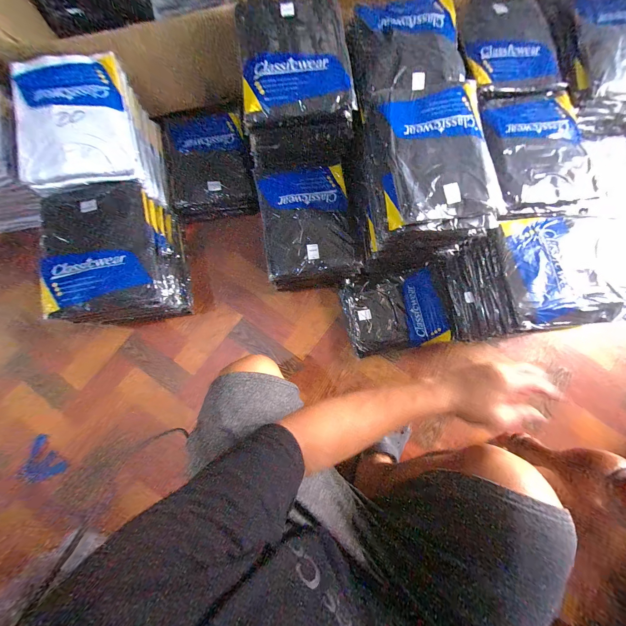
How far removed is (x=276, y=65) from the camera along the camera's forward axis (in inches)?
20.92

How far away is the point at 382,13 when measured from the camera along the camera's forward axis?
1.897ft

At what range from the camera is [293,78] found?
0.537 m

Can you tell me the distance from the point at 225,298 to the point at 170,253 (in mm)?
183

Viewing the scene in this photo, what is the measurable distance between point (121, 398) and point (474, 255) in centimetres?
99.1

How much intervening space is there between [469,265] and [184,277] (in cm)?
75.5

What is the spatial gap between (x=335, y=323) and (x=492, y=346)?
1.574ft

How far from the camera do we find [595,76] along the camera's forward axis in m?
0.629

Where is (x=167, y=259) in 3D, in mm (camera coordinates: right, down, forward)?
(-372, -137, 691)

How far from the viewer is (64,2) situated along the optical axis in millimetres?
766

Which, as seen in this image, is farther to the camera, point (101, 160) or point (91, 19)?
point (91, 19)

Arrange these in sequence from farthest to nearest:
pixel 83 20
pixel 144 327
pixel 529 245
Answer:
pixel 83 20 → pixel 144 327 → pixel 529 245

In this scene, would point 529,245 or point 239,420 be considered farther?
point 529,245

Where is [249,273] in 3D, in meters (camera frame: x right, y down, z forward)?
(-0.185, -0.116, 0.785)

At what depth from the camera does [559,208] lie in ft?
1.942

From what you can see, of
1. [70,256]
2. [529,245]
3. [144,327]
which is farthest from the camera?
[144,327]

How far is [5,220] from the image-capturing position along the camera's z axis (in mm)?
869

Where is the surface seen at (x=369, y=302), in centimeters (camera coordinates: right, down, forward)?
(15.7, -3.0, 74.4)

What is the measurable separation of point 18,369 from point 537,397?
1418 mm

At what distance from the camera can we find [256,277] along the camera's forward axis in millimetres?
778

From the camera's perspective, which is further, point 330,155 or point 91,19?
point 91,19

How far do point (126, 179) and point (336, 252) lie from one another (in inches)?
19.48

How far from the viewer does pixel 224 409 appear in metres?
0.413
